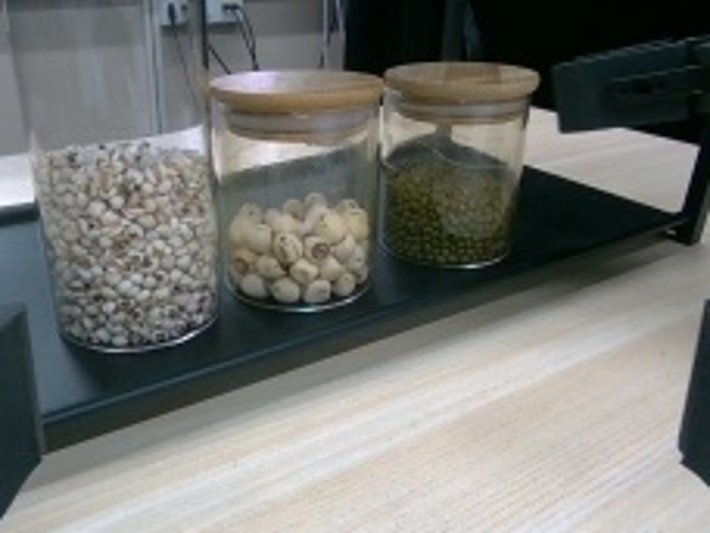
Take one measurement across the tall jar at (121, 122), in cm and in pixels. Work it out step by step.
Real size ≈ 6.1 cm
Edge pixels: (27, 128), (204, 118)
Apparent size = √((204 − 27)² + (128 − 118)²) = 177 px
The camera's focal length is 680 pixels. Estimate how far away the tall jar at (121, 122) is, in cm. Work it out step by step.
Distance = focal length × real size ÷ apparent size = 680 × 6.1 ÷ 177 = 23.4 cm
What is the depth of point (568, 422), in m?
0.253
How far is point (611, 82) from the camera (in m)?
0.250
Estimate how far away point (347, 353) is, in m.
0.293
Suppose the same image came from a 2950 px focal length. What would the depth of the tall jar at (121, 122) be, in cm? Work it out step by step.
Distance = focal length × real size ÷ apparent size = 2950 × 6.1 ÷ 177 = 101.7 cm
